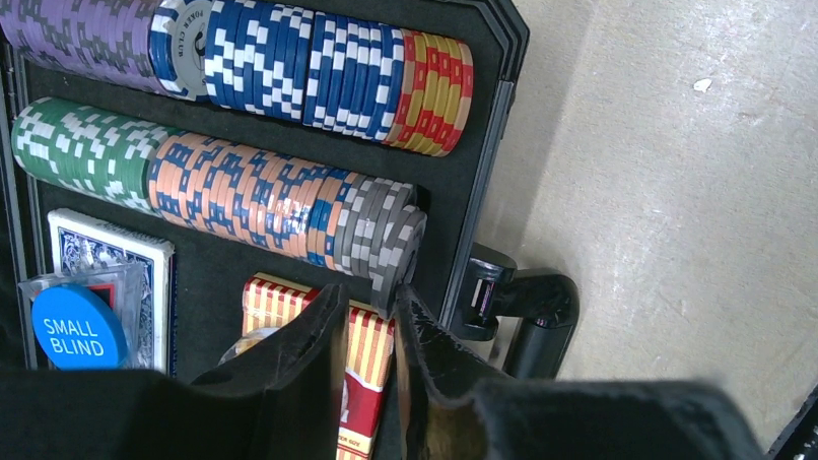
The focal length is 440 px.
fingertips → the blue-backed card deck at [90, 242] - 0.141 metres
